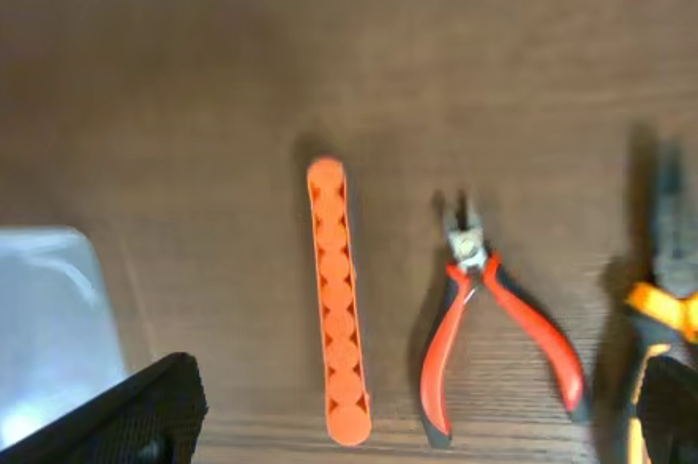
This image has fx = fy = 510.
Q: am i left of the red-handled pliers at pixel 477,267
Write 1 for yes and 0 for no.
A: 1
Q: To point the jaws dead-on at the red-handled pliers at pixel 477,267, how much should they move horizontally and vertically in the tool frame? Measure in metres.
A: right: 0.027 metres / down: 0.054 metres
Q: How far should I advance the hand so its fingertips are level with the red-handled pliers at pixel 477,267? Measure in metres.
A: ~0.123 metres
